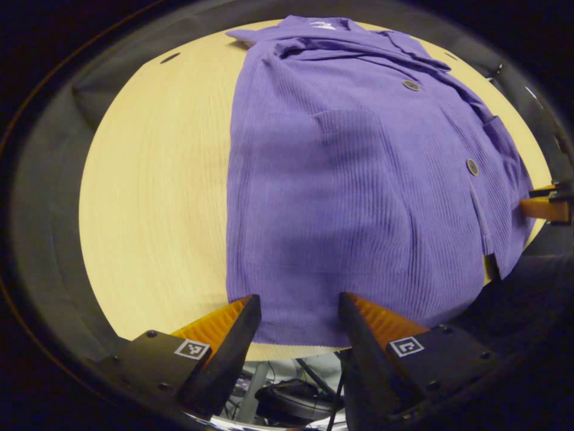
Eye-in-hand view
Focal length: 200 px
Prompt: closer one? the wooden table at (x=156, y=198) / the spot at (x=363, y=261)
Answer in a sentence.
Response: Of the two, the wooden table at (x=156, y=198) and the spot at (x=363, y=261), the one nearest the camera is the spot at (x=363, y=261).

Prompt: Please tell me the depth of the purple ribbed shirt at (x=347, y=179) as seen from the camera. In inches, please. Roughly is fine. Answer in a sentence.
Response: Looking through the camera, the purple ribbed shirt at (x=347, y=179) is about 5in away.

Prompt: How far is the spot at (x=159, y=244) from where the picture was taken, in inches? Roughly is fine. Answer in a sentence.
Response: From the lens, the spot at (x=159, y=244) is about 6in away.

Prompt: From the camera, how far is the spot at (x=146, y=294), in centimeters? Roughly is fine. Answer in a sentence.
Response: In this image, the depth of the spot at (x=146, y=294) is roughly 15cm.

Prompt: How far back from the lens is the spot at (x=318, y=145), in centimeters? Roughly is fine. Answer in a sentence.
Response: The camera sees the spot at (x=318, y=145) at a depth of 15cm.

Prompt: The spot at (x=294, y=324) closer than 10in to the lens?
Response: Yes.

